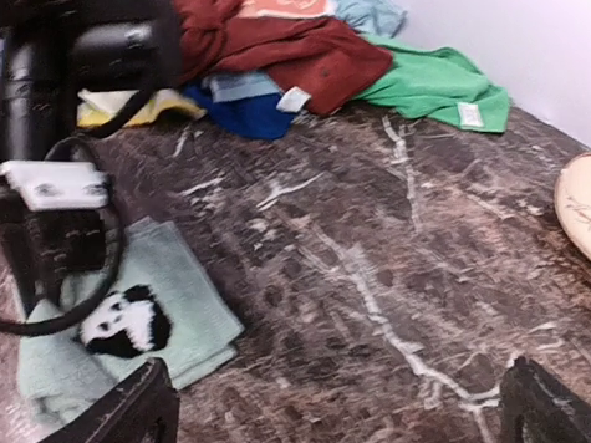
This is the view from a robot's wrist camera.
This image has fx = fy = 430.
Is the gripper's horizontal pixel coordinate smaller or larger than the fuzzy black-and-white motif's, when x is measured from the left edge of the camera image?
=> larger
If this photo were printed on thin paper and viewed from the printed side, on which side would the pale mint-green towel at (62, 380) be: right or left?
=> left
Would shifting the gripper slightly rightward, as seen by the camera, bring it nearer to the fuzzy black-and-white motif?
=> no
